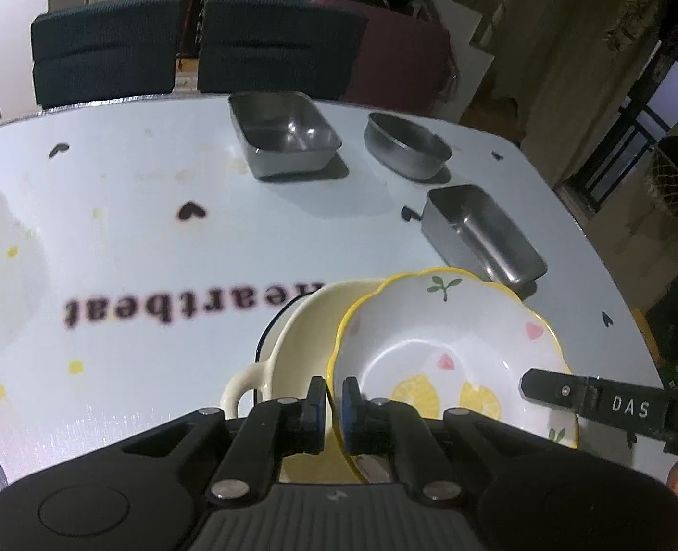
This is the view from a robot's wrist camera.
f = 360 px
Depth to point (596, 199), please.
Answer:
207.7 cm
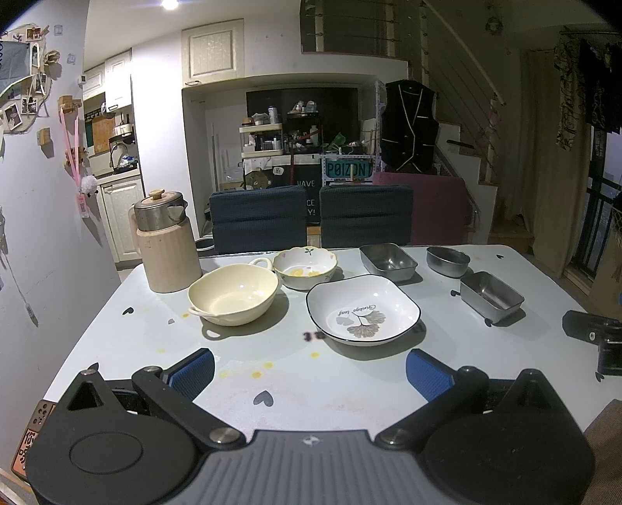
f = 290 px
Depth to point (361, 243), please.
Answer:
116.1 cm
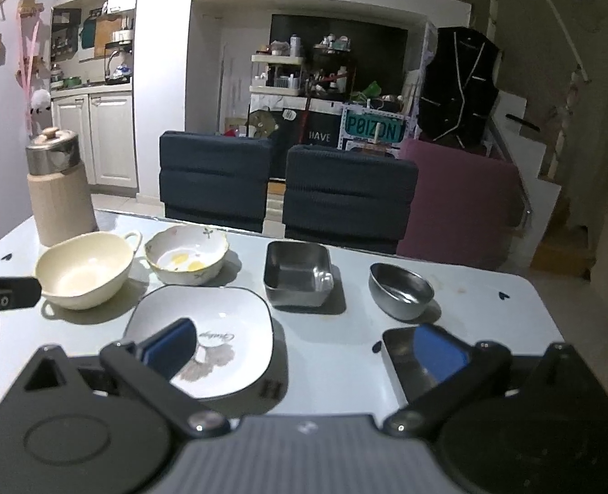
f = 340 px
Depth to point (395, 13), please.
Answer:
160.5 cm
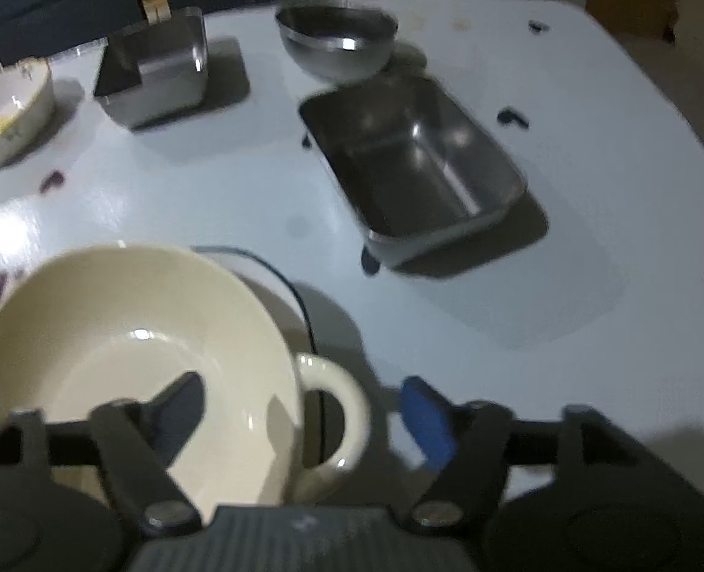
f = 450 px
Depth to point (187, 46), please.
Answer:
39.4 cm
